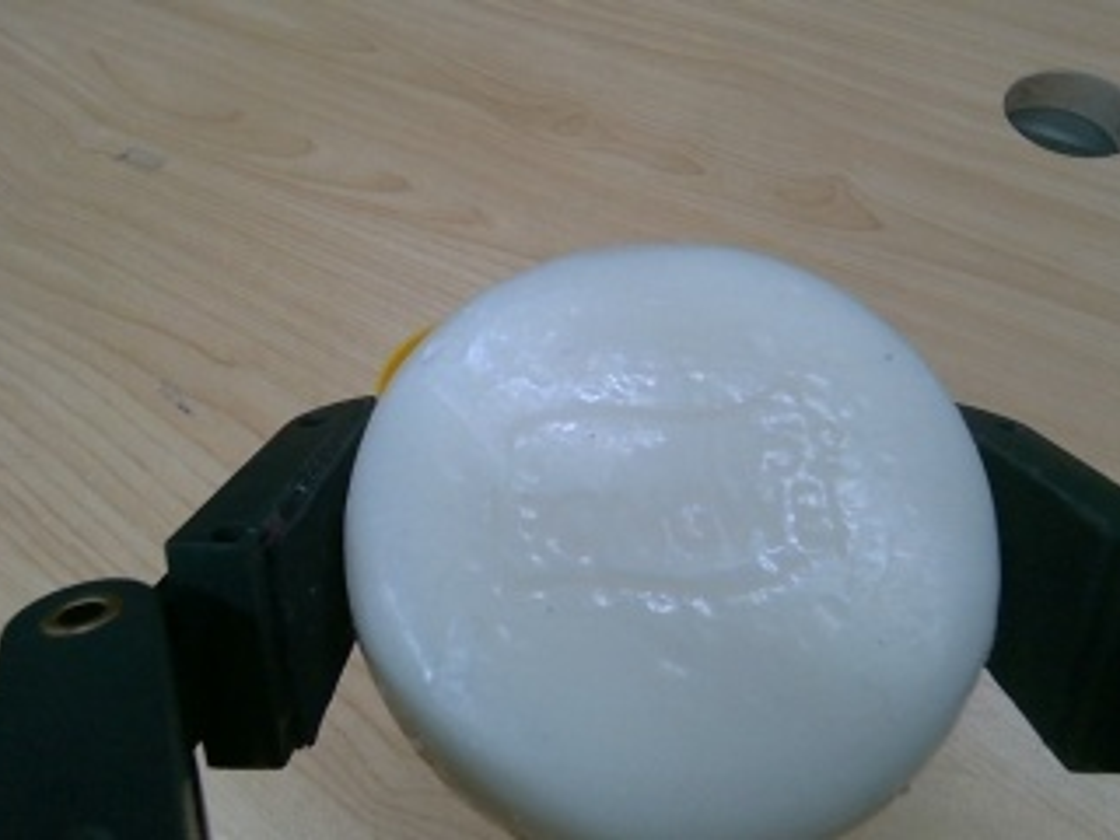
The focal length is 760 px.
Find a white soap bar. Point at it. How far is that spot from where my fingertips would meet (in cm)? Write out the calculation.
Where the fingertips would meet: pixel (643, 464), depth: about 11.2 cm
White soap bar: pixel (673, 533), depth: about 7.0 cm
Ahead = object depth - fingertip depth = 7.0 - 11.2 = -4.2 cm
Right of the fingertips: about -0.1 cm
Down from the fingertips: about 0.4 cm
Total distance = sqrt(ahead^2 + right^2 + down^2) = sqrt((-4.2)^2 + (-0.1)^2 + 0.4^2) = 4.2 cm
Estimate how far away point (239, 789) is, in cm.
19.0
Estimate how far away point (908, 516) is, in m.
0.071
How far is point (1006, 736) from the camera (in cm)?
18.5
